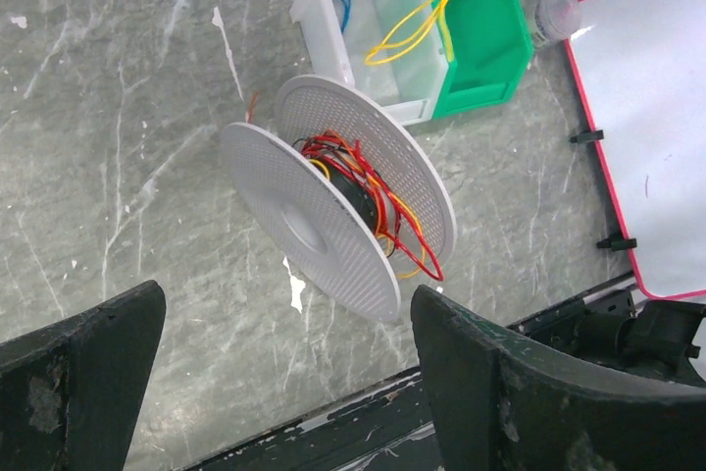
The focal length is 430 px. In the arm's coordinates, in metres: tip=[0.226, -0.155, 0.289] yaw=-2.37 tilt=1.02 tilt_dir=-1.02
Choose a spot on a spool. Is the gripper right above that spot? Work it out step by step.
Spool: at (334, 210)
Where the gripper would land: (200, 281)
Gap right in the picture ≈ 0.062 m
Gap up in the picture ≈ 0.046 m
Picture right, in the arm's axes = (cos(yaw), sin(yaw)) = (cos(-2.37), sin(-2.37)) = (-0.717, -0.697)
Picture up, in the arm's axes = (-sin(yaw), cos(yaw)) = (0.697, -0.717)
Move = gap right * picture right + gap up * picture up = 0.062 * (-0.717, -0.697) + 0.046 * (0.697, -0.717) = (-0.012, -0.076) m
Goal = tip + move = (0.226, -0.155) + (-0.012, -0.076) = (0.214, -0.231) m
Length of the move = sqrt((-0.012)^2 + (-0.076)^2) = 0.077 m
Lined up (within 0.02 m)? 0.077 >= 0.02, so no
